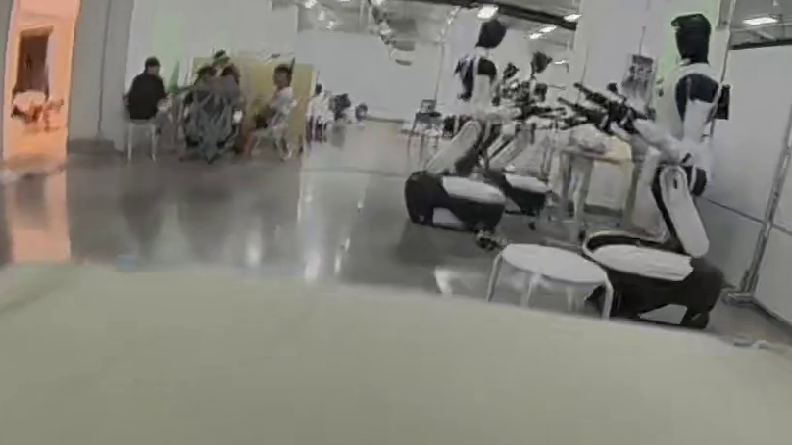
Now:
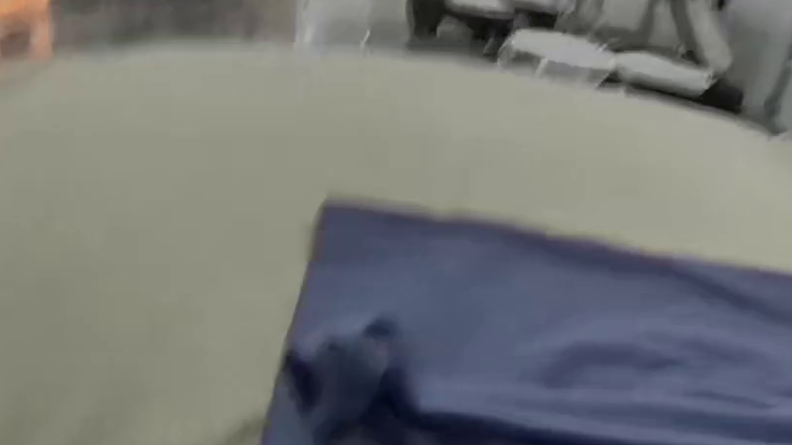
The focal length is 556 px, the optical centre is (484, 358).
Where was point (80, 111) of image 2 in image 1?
[122, 357]
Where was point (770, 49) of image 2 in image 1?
[745, 227]
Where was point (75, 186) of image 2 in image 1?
out of view
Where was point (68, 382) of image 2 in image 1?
out of view
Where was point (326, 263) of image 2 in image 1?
out of view
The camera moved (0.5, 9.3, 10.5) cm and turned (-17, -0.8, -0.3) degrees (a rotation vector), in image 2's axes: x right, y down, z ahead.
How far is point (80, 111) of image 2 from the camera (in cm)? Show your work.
In image 1: (122, 357)
Lens distortion: too large to triangulate
Depth by eye: about 46.1 cm
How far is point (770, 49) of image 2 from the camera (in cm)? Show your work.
In image 1: (745, 227)
Lens distortion: too large to triangulate
Depth by eye: about 295.6 cm
